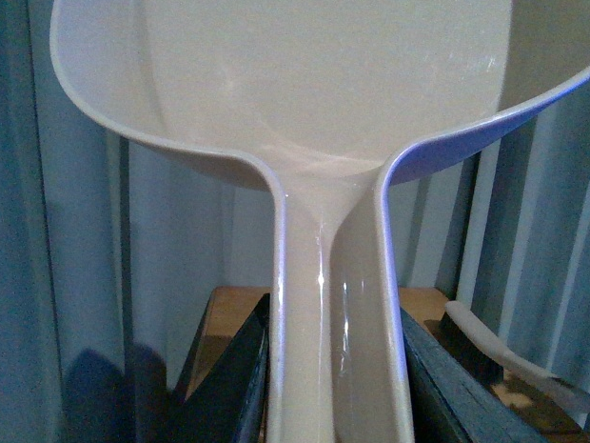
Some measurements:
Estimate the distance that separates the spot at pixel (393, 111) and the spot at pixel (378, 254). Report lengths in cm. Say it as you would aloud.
Eleven centimetres.

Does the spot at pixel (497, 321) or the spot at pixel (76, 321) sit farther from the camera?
The spot at pixel (497, 321).

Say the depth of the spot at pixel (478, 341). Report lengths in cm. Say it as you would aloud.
Fifty-five centimetres.

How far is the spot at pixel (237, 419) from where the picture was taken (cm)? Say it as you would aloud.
Six centimetres.

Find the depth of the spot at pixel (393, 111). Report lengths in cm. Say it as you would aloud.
Seventeen centimetres.

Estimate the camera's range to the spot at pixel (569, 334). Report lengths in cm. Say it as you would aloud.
Seventy-seven centimetres.

